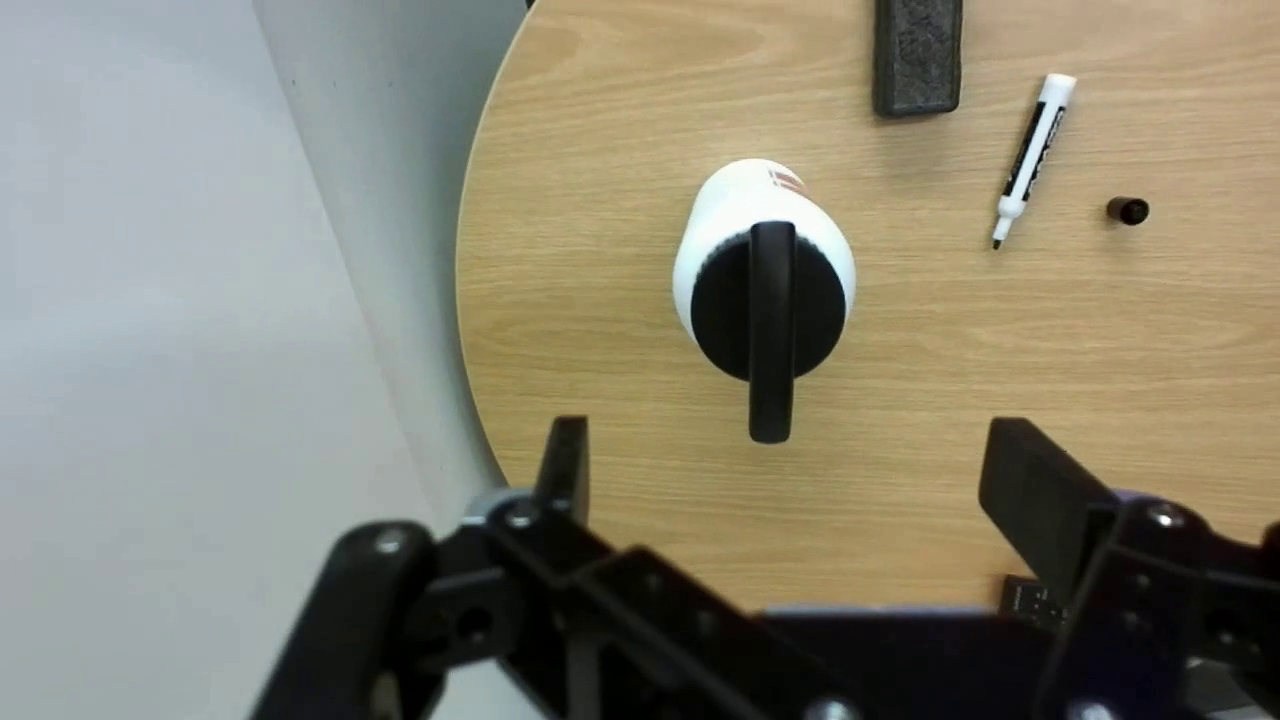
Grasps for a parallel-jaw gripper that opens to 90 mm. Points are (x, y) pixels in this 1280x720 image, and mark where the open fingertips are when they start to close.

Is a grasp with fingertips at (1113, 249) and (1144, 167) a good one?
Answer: Yes

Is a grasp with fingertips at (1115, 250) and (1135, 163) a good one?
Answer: Yes

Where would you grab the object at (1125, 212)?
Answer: [[1109, 233], [1136, 181]]

